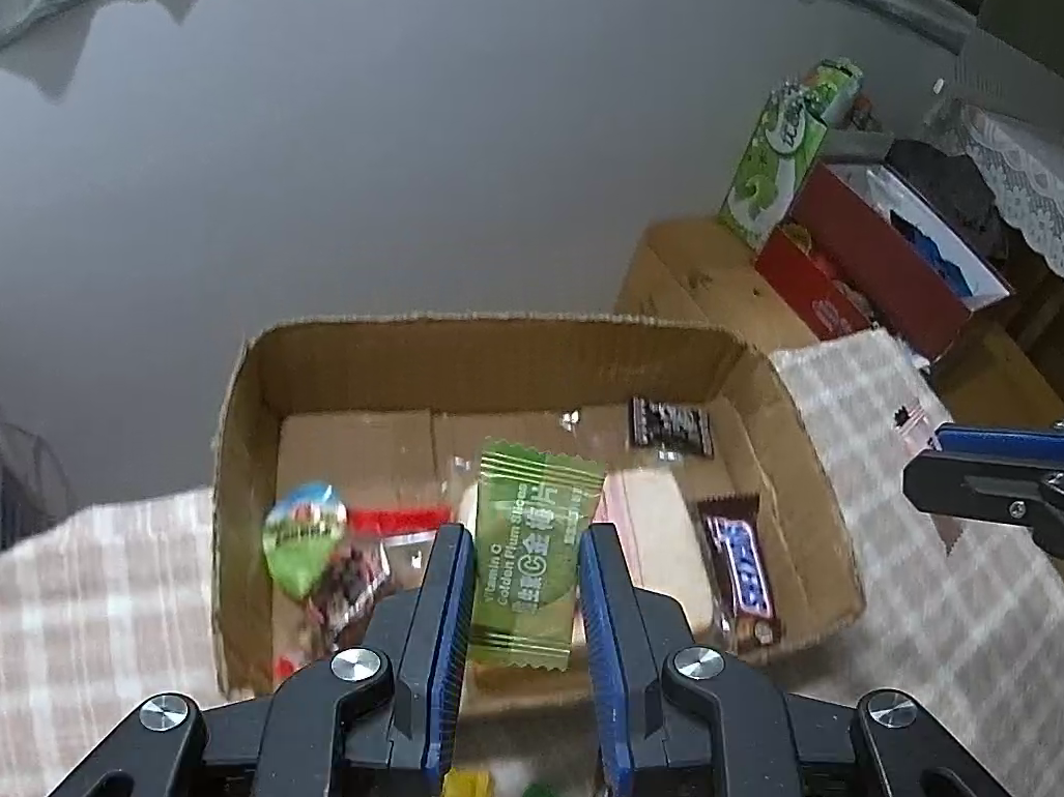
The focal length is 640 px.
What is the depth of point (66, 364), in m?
0.632
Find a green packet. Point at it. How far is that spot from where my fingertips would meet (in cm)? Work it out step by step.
Where the fingertips would meet: pixel (525, 544), depth ~ 13.1 cm
Green packet: pixel (536, 501), depth ~ 12.4 cm
Ahead = object depth - fingertip depth = 12.4 - 13.1 = -0.7 cm
Right of the fingertips ~ 0.2 cm
Down from the fingertips ~ -1.1 cm
Distance = sqrt(ahead**2 + right**2 + down**2) = sqrt((-0.7)**2 + 0.2**2 + (-1.1)**2) = 1.3 cm
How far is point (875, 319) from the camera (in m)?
0.773
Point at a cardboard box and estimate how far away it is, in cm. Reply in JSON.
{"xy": [846, 206], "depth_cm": 76.0}
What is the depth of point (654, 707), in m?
0.075
